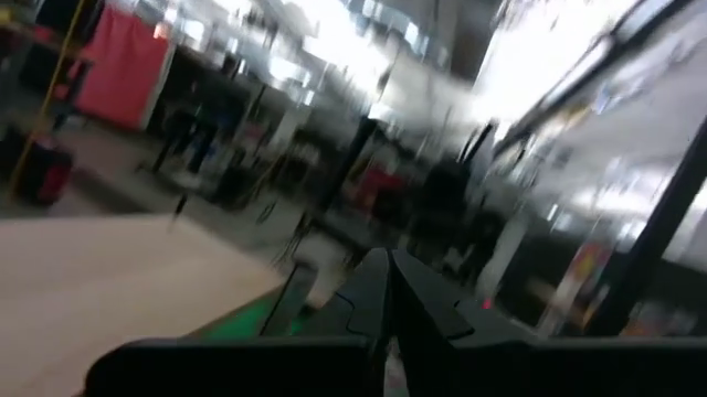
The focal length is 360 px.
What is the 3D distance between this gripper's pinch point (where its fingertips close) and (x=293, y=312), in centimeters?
49.1

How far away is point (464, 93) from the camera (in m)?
3.94

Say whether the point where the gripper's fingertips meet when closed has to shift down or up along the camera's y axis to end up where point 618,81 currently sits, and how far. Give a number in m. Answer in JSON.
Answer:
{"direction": "up", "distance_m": 1.068}

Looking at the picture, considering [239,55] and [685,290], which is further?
[239,55]

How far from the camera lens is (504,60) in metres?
3.45

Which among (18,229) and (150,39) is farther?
(150,39)

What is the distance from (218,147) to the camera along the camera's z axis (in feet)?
14.96

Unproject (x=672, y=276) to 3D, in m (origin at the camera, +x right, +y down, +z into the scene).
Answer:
(2.325, 0.551, 2.608)

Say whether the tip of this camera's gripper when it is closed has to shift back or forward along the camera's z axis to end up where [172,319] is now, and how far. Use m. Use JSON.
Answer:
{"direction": "forward", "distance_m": 0.176}

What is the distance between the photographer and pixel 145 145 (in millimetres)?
5030

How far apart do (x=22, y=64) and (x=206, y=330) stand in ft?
14.63

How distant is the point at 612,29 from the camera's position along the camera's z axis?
2.86 metres

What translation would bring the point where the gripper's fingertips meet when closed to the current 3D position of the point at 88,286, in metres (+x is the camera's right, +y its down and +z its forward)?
(-0.217, 0.046, 0.164)

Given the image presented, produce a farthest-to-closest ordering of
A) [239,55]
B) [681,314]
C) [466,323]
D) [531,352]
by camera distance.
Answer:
[239,55]
[681,314]
[466,323]
[531,352]

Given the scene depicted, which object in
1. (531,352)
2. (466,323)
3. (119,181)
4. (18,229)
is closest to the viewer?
(531,352)

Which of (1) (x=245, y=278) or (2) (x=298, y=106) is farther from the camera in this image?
(2) (x=298, y=106)

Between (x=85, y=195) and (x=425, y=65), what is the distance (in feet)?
11.45

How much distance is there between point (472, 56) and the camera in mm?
3624

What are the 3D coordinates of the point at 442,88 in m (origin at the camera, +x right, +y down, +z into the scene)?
(0.965, -1.273, 4.023)

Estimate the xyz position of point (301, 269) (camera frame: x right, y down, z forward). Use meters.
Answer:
(-0.085, 0.104, 0.547)

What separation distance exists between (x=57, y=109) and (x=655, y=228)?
185.52 inches

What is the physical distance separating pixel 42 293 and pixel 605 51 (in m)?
3.77

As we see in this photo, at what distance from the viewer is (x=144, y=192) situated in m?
3.59

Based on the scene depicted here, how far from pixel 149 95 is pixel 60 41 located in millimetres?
1336

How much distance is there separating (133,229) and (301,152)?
4404 mm

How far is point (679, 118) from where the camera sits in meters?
2.76

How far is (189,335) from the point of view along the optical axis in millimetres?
283
